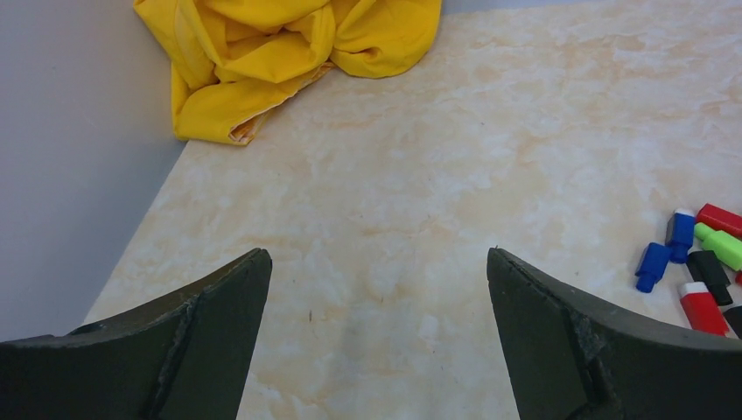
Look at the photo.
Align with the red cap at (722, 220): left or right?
Should be right.

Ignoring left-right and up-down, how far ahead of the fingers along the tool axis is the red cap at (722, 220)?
Approx. 7.2 cm.

